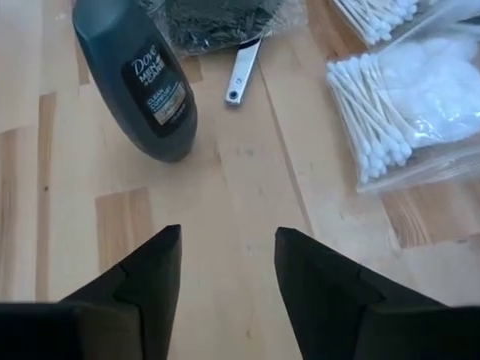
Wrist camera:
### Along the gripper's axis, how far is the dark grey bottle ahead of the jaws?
5.8 cm

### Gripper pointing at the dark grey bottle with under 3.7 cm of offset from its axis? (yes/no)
no

